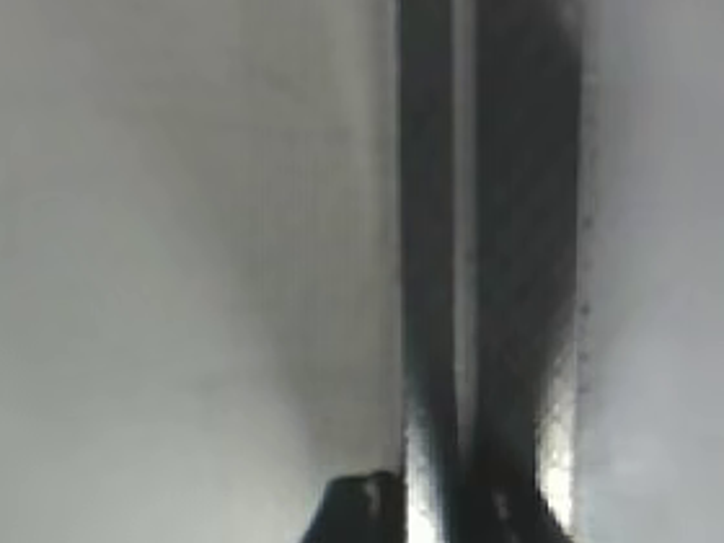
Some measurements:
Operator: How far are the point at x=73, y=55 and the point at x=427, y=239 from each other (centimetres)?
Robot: 3 cm.
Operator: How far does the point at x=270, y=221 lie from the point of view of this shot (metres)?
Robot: 0.12 m.
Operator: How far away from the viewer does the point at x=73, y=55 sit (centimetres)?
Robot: 11 cm.
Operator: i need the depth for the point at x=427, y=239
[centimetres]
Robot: 11 cm.
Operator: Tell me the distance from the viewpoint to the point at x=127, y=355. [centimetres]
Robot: 12 cm.
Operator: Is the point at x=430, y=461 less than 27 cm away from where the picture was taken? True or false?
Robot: True.
